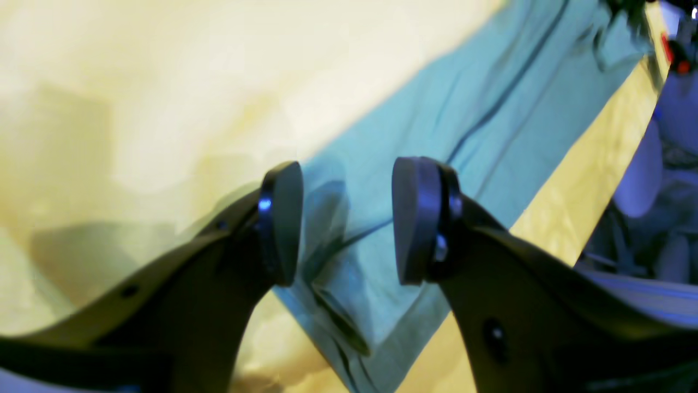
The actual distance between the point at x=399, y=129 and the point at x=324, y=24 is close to 8 cm.
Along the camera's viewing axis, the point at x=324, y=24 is 17 cm out.
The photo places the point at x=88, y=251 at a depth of 12 cm.
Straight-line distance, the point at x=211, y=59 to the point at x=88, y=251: 10 cm.
